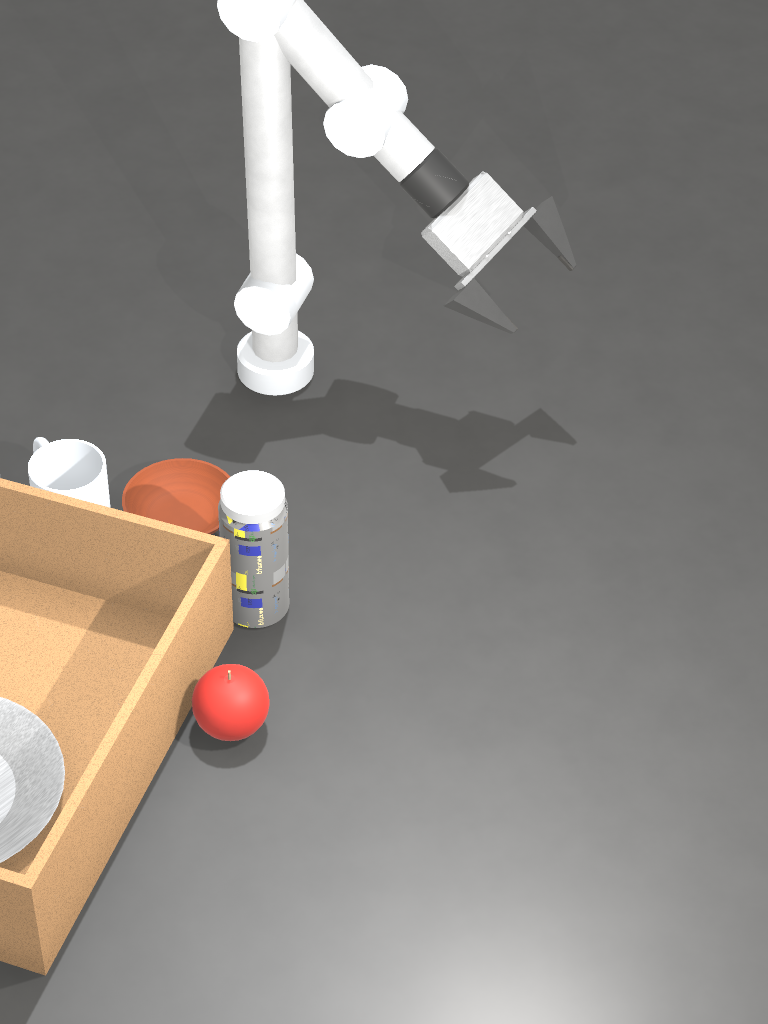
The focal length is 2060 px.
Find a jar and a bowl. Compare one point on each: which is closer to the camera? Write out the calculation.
Jar: pixel (256, 546), depth ≈ 185.1 cm
Bowl: pixel (177, 493), depth ≈ 205.5 cm
Comparison: 185.1 < 205.5
Closer: jar
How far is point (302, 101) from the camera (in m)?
2.56
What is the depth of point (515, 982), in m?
1.67
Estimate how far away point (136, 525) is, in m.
1.86
